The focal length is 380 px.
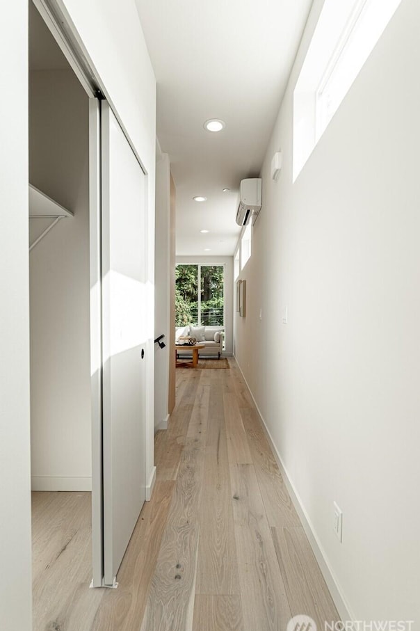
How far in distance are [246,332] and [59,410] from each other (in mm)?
4006

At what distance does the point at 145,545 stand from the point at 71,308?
1337 mm

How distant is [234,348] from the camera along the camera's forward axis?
30.7 ft

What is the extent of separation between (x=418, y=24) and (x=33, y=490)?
2747 mm

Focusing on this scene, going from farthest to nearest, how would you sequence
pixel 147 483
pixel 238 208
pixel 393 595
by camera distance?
pixel 238 208 > pixel 147 483 > pixel 393 595

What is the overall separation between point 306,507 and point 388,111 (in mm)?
1773

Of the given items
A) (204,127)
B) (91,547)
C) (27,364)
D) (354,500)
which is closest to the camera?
(27,364)

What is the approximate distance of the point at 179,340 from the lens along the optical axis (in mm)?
8256

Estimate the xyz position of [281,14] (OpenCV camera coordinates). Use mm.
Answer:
(364, -1521, 1933)

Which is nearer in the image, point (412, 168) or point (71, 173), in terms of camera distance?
point (412, 168)

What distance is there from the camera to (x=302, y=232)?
211cm

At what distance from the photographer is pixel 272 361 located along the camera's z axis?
320 cm

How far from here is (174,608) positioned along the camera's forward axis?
139 centimetres

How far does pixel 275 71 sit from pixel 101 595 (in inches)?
115

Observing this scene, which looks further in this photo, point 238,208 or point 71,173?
point 238,208

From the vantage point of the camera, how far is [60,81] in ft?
7.44

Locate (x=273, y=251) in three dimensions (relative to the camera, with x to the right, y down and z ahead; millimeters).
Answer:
(525, -528, 3139)

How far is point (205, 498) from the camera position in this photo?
2.22 m

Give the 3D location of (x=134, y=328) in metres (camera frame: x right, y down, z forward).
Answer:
(-0.39, 0.07, 1.98)

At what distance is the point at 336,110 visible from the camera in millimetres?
1542

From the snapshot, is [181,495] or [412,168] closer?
[412,168]

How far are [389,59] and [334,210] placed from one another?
0.57 meters

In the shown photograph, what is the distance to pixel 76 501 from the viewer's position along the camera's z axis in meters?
2.18
